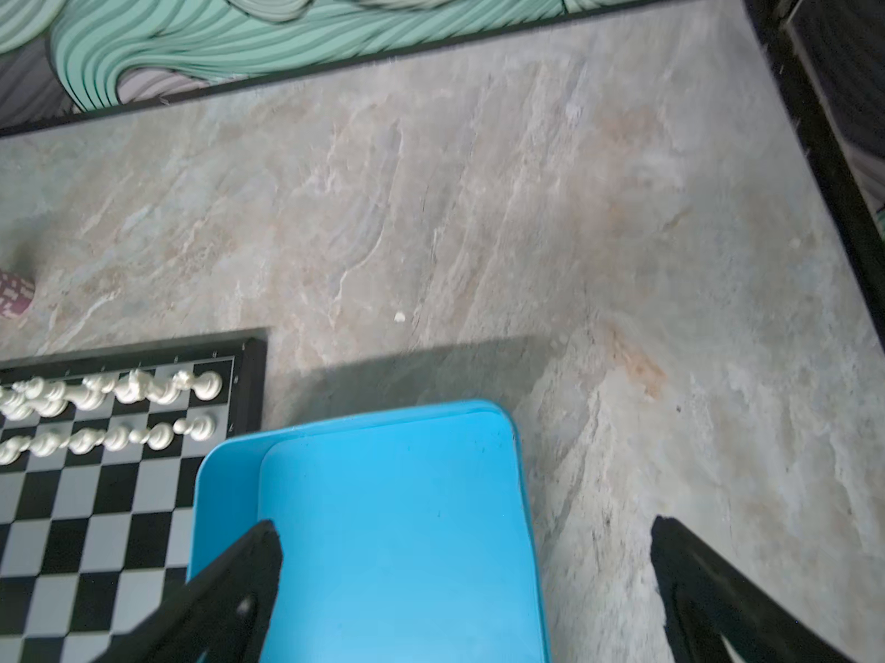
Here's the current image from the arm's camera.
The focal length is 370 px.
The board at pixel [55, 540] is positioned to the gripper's left.
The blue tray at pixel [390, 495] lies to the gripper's left.
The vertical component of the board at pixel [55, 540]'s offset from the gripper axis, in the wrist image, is 15.0cm down.
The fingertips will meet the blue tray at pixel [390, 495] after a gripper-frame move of 4.6cm left, 11.8cm down and 11.2cm forward.
